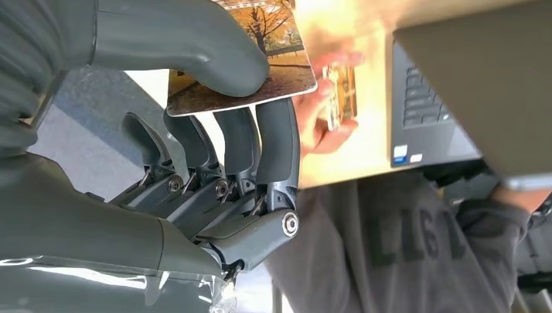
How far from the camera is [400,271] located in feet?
2.022

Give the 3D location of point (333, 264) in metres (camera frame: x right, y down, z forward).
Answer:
(0.097, 0.184, 0.595)

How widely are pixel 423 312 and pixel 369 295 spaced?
0.091m

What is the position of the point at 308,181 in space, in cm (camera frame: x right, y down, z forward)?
(5.7, 4.5, 62.9)

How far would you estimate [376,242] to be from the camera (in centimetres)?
64.6

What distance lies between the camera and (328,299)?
0.577 m

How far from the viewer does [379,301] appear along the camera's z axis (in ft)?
1.915

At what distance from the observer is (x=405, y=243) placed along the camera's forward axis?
2.130ft

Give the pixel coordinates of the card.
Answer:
[287,70]

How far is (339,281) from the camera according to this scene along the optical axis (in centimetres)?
58.7

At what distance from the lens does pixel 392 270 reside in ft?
2.019

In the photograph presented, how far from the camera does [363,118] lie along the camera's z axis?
0.483 m
